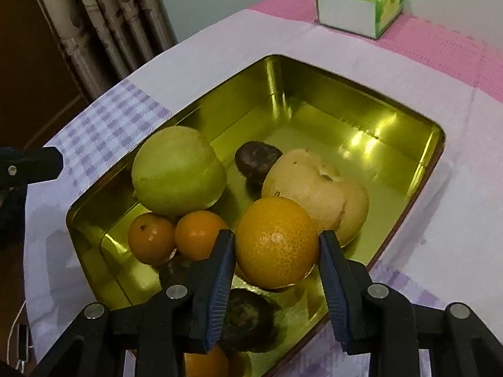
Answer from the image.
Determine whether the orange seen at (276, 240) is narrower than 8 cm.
Yes.

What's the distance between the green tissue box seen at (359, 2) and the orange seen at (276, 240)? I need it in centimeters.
That's roughly 34.1 cm.

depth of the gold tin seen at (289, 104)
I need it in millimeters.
About 275 mm.

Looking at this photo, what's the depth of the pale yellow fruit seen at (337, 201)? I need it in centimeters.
Approximately 14.3 cm.

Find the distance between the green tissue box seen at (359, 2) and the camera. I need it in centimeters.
That's 31.5 cm.

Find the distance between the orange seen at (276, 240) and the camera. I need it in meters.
Around 0.104 m.

